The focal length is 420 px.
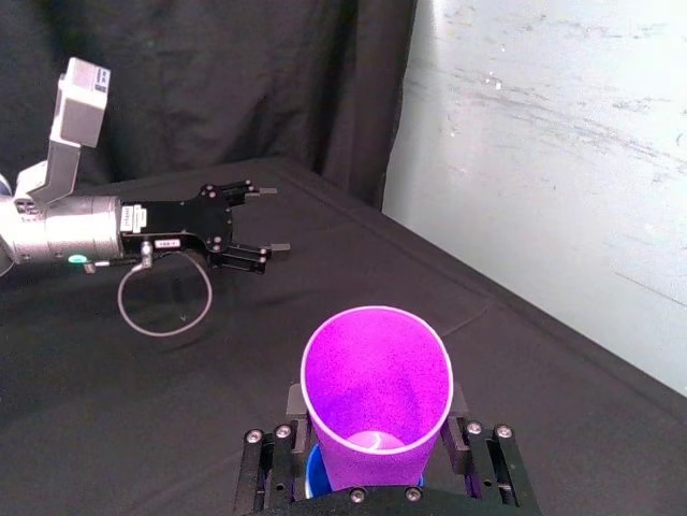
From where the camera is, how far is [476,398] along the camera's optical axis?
0.393 m

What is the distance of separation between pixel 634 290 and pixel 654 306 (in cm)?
3.4

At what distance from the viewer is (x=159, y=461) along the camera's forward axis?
0.325 meters

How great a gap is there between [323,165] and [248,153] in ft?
0.555

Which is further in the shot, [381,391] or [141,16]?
[141,16]

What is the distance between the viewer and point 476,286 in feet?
1.777

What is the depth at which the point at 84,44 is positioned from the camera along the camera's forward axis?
68.2 cm

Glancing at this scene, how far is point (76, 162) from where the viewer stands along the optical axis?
303mm

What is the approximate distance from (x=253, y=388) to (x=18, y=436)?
18.6cm

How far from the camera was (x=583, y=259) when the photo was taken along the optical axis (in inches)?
28.16

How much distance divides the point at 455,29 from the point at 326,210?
43.9 cm

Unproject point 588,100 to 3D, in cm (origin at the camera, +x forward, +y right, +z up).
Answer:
(64.1, 36.9, 25.1)

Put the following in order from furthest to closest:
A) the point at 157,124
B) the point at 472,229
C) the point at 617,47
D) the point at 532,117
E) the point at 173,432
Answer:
1. the point at 472,229
2. the point at 157,124
3. the point at 532,117
4. the point at 617,47
5. the point at 173,432

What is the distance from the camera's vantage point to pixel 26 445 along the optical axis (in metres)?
0.329

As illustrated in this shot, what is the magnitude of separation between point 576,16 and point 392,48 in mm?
298

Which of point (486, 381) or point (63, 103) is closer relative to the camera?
point (63, 103)

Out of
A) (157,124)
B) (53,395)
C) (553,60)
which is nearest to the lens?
(53,395)

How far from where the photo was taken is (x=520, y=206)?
788 millimetres

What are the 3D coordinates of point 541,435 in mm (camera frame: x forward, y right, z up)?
(363, 168, -148)

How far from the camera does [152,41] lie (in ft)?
2.340

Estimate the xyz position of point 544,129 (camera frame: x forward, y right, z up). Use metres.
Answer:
(0.710, 0.334, 0.229)

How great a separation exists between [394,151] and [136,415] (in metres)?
0.836

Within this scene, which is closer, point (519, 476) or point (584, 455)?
point (519, 476)
